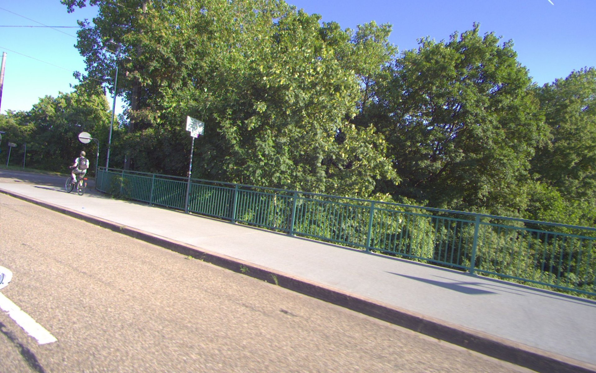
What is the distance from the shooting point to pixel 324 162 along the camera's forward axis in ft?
39.3

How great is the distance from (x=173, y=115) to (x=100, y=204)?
19.6ft

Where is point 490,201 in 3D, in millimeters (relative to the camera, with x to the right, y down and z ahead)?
(13687, 474, 21940)

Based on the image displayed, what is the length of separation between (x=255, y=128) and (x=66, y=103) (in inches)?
1508

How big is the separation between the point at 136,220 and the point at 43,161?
141ft

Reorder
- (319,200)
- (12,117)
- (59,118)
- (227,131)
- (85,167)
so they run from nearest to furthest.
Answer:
(319,200) → (227,131) → (85,167) → (59,118) → (12,117)

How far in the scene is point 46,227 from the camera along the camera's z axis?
7057 mm

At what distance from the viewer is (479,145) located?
80.1 feet

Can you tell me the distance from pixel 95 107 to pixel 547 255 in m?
47.4

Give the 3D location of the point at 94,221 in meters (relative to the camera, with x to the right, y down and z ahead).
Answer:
(-5.50, 0.70, 8.24)

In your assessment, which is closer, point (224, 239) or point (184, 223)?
point (224, 239)

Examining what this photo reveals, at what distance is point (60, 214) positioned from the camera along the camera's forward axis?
9031 mm

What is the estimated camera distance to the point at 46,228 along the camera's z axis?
689 cm

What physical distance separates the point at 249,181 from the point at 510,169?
17.3 m

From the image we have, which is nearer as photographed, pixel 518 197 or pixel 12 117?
pixel 518 197

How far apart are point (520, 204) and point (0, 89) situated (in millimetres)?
49098

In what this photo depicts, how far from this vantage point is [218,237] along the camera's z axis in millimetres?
7622

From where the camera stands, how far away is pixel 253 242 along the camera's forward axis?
7602 mm

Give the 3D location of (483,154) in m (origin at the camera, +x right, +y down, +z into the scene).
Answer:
(12.81, -2.72, 21.30)

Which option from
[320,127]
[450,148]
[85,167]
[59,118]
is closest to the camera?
[320,127]

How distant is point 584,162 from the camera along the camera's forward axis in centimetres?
2852

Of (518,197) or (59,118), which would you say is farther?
(59,118)

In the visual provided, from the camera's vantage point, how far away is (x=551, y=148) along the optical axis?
30141mm
